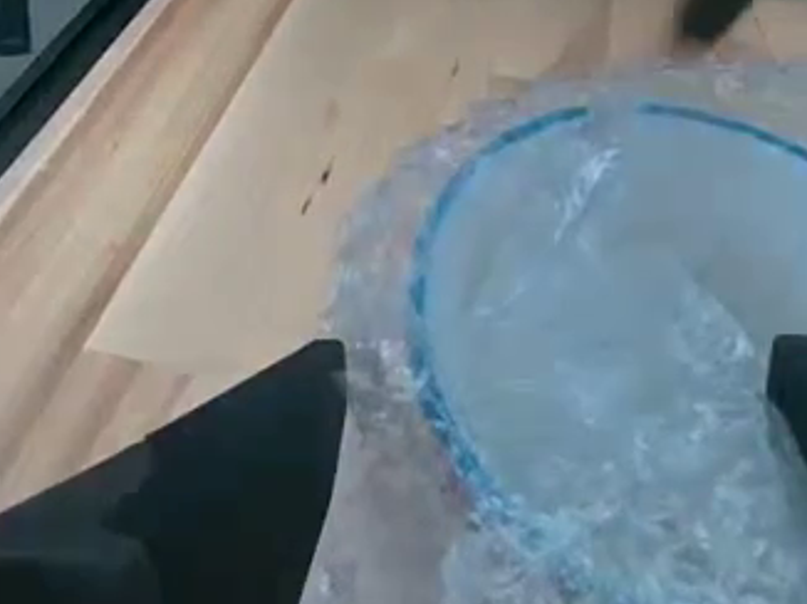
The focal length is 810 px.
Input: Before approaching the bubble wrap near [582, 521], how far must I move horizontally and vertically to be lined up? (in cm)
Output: right by 0.2 centimetres, then down by 1.2 centimetres
